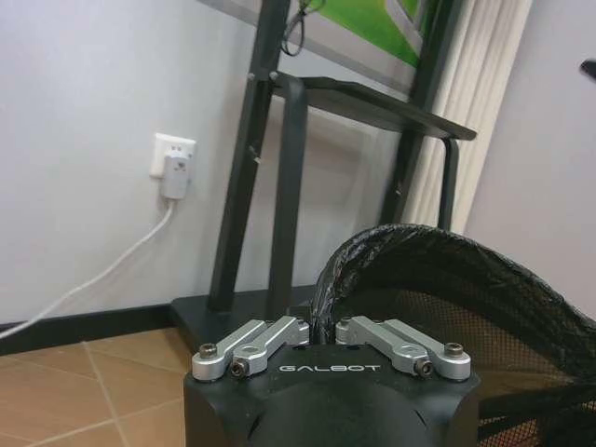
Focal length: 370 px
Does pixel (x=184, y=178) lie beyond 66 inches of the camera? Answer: no
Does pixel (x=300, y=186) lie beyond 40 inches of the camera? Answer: no
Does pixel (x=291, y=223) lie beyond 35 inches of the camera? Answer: no
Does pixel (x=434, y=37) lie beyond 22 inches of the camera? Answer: yes
